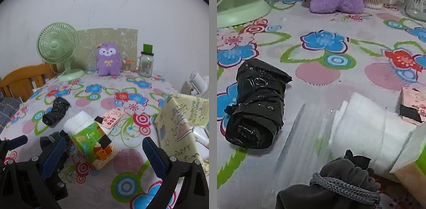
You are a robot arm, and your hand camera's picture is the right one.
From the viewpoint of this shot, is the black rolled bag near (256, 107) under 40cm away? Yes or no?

Yes.

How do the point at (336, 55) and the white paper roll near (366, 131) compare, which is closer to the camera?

Going with the white paper roll near (366, 131).

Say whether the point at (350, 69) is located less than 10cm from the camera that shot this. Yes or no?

No.

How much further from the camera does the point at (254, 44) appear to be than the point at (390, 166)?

It's 19.5cm farther away.

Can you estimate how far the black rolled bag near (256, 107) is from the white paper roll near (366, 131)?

Just about 8.5cm.

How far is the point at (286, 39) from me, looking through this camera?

It's about 36.0cm away.

